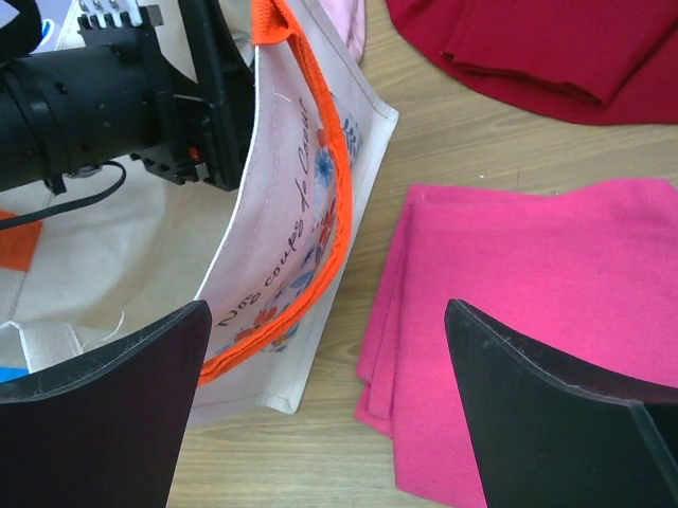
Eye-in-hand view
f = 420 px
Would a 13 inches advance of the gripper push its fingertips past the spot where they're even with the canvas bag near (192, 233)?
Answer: yes
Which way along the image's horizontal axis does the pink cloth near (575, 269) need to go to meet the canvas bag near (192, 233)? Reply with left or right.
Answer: left
